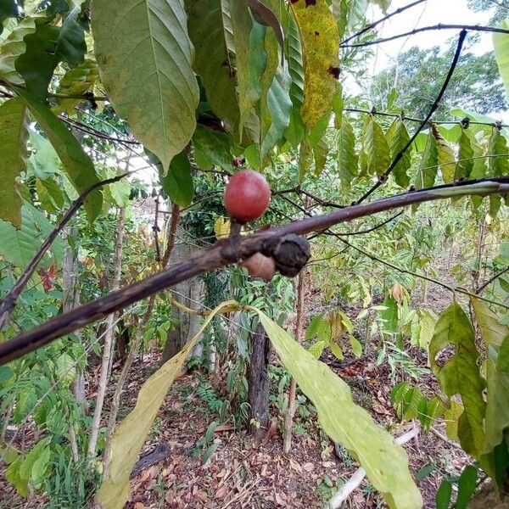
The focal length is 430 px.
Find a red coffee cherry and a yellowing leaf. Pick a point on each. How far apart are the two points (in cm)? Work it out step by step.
Red coffee cherry: pixel (247, 196), depth ≈ 12.4 cm
Yellowing leaf: pixel (348, 420), depth ≈ 13.9 cm
Difference across the image ≈ 7.8 cm
Depth difference = 13.9 - 12.4 = 1.5 cm
Straight-line distance = sqrt(difference across the image^2 + depth difference^2) = sqrt(7.8^2 + 1.5^2) = 7.9 cm
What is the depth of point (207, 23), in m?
0.178
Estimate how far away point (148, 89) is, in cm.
14.7
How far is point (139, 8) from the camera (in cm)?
14.1
